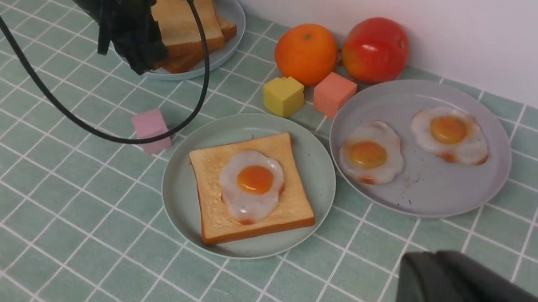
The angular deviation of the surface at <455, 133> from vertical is 81°.
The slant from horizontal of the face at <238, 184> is 1°.
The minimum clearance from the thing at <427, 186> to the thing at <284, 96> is 47 millimeters.
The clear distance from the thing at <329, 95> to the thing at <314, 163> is 39 millimeters.
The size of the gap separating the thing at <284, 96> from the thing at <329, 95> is 13 millimeters.
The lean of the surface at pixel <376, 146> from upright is 83°.
